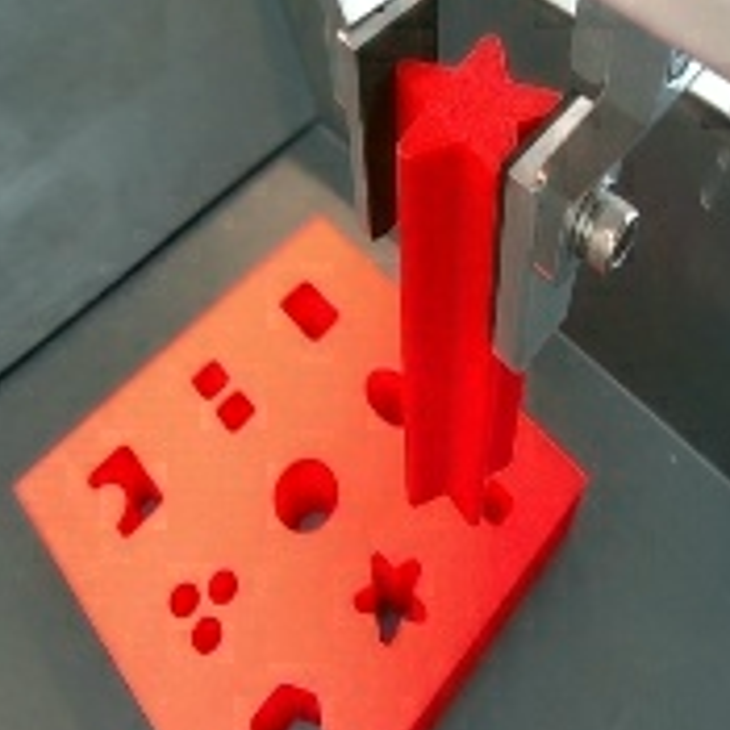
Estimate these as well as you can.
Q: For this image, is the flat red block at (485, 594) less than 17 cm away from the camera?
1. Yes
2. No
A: 2
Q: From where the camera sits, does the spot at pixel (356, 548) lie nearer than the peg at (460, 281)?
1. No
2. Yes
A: 1
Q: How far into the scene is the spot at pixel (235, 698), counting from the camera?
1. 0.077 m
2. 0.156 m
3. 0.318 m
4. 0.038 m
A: 3
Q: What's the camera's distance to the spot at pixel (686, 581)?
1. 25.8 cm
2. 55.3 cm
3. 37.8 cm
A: 3
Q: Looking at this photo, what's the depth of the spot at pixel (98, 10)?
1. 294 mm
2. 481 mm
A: 2
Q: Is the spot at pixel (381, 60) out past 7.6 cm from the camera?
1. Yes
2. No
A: 1
